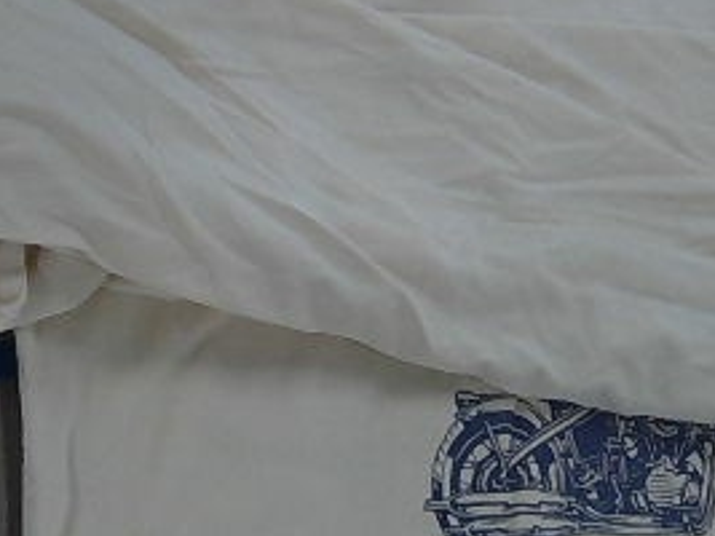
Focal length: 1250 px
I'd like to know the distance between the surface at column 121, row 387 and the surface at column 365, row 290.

0.076 m

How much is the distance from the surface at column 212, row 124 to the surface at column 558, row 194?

0.128 m

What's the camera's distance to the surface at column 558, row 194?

0.427 m

